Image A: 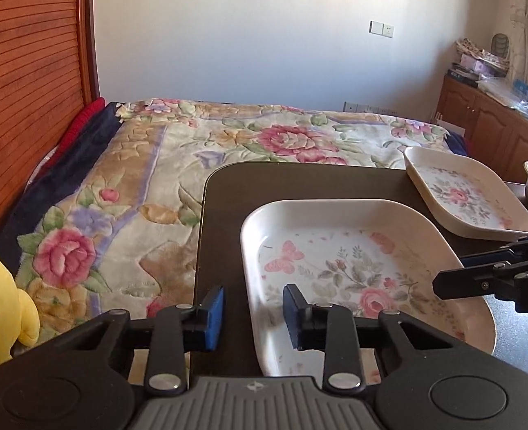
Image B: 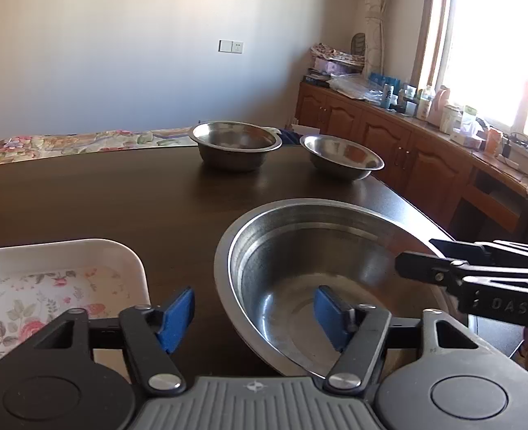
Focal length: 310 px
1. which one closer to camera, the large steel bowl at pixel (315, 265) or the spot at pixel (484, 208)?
The large steel bowl at pixel (315, 265)
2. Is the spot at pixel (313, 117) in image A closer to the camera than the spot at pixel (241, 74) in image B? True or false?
True
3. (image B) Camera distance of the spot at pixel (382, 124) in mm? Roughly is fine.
1500 millimeters
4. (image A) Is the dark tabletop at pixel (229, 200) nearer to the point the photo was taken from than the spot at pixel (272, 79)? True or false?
True
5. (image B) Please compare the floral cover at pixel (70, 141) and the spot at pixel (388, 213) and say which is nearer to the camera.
The spot at pixel (388, 213)
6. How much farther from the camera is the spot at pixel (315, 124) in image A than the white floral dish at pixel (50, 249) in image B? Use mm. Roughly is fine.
937 millimeters
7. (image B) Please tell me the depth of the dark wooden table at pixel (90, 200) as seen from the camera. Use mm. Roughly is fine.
297 millimeters
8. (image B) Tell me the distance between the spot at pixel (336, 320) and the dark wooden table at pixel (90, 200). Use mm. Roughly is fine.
296 millimeters
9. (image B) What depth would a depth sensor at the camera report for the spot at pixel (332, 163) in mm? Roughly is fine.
408 millimeters
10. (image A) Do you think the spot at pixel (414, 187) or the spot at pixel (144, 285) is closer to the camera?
The spot at pixel (414, 187)
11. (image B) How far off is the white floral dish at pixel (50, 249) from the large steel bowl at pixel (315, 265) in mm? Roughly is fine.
198 millimeters
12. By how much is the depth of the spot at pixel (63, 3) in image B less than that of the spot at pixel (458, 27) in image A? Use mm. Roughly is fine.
278 millimeters
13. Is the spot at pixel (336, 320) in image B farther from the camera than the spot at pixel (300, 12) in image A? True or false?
False
